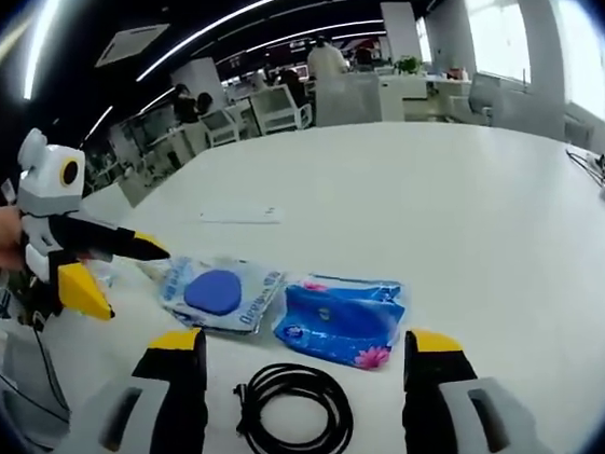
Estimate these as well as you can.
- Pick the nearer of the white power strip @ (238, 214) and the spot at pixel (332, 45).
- The white power strip @ (238, 214)
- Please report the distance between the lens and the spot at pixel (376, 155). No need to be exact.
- 56 cm
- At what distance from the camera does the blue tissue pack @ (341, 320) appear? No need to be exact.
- 23 cm
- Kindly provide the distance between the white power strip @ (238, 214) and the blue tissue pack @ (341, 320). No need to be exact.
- 34 cm
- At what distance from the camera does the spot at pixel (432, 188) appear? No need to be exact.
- 40 cm
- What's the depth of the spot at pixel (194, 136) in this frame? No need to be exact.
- 330 cm
